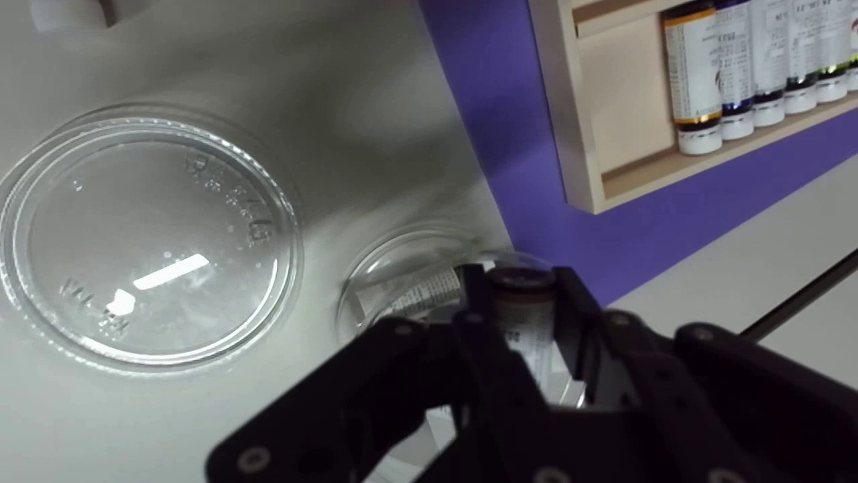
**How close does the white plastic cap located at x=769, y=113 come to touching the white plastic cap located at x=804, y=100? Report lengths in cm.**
0.9

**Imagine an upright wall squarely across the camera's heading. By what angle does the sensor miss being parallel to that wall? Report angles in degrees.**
66

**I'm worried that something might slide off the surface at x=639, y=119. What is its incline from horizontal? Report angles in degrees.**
1

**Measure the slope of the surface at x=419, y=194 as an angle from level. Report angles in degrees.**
0

